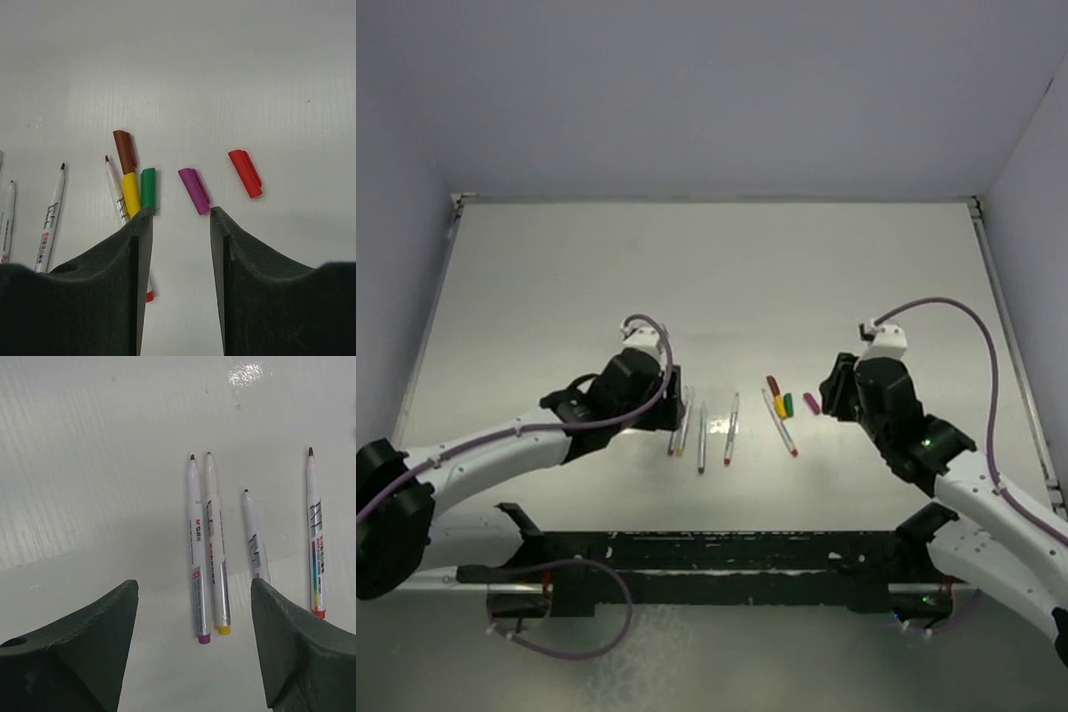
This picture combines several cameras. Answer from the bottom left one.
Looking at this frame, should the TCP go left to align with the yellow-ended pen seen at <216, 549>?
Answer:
no
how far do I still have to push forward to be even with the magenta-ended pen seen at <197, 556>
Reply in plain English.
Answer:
The magenta-ended pen seen at <197, 556> is 0.044 m ahead.
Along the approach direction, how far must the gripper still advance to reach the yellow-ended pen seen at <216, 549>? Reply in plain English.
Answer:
Around 0.048 m to go.
